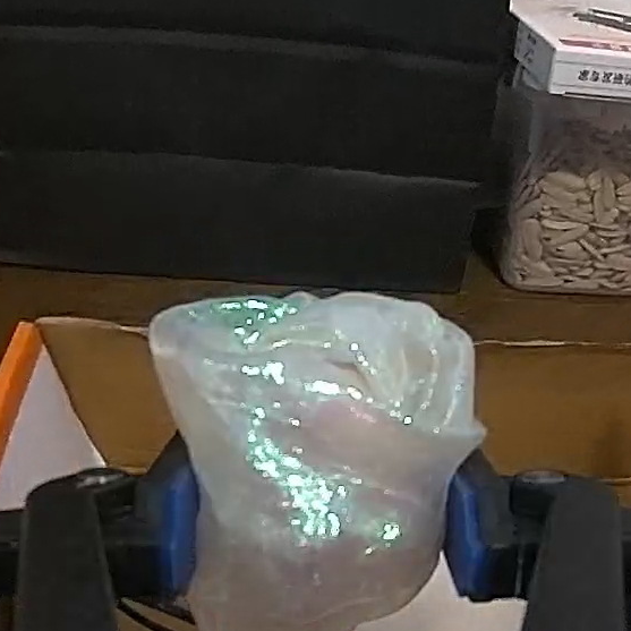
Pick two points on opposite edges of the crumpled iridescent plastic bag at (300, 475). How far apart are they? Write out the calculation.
True size: about 4.1 cm
Edges: (200, 490), (472, 450)
Size in pixels = sqrt((472 - 200)^2 + (490 - 450)^2) = 275 px
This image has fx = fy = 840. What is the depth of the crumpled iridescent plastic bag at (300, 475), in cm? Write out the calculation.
Distance = focal length * true size / size in pixels = 840 * 4.1 / 275 = 12.5 cm
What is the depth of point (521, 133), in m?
0.42
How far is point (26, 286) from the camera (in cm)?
41.7
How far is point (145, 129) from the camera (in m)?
0.41
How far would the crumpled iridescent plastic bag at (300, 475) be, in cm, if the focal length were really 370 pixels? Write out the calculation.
Distance = focal length * true size / size in pixels = 370 * 4.1 / 275 = 5.5 cm
